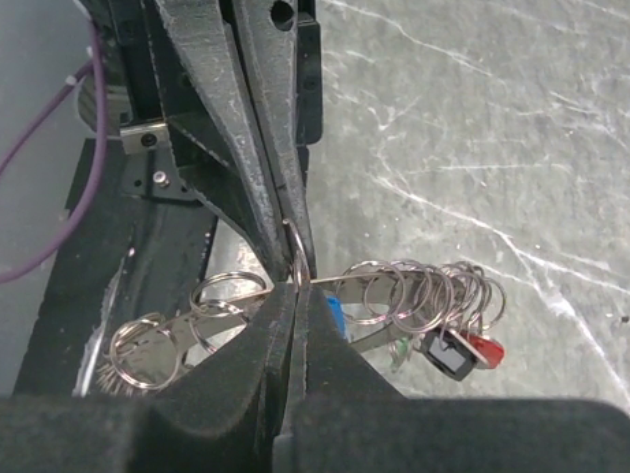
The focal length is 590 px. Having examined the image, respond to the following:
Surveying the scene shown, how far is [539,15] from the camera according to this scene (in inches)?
19.97

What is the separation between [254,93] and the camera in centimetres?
17.8

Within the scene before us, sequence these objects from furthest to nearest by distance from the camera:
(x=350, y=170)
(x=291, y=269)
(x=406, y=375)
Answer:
(x=350, y=170), (x=406, y=375), (x=291, y=269)

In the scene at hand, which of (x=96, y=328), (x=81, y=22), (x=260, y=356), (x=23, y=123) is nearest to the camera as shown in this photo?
(x=260, y=356)

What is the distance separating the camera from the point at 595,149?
45.9 cm

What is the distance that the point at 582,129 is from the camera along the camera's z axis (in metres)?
0.466

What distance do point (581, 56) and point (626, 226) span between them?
15.3 cm

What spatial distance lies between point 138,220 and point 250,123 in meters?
0.321

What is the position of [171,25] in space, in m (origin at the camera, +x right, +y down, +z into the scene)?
(-0.042, -0.062, 0.172)

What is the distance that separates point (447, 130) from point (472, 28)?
0.105 m

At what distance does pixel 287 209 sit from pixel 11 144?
0.427 metres

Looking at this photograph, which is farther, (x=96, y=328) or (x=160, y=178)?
(x=160, y=178)

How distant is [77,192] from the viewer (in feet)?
1.597

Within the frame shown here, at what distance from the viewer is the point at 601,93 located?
1.558 ft

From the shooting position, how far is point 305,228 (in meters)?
0.175

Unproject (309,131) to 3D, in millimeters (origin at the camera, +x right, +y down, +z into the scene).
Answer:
(-2, -42, 240)

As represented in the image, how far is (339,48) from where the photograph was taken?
516 mm

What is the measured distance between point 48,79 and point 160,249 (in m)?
0.204

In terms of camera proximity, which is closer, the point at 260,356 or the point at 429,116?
the point at 260,356

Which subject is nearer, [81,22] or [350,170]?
[350,170]

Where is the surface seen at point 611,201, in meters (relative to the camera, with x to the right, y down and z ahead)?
(0.224, -0.026, 0.443)

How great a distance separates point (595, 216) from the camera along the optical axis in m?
0.440

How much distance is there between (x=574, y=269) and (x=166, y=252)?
1.005 ft
